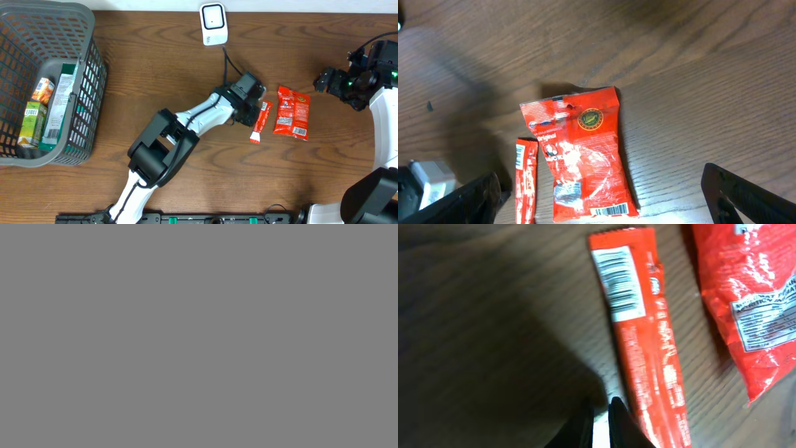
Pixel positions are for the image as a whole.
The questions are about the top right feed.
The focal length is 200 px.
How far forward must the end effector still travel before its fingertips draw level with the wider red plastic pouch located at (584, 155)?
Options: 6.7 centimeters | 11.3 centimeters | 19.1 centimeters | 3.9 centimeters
11.3 centimeters
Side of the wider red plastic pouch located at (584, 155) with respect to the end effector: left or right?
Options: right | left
left
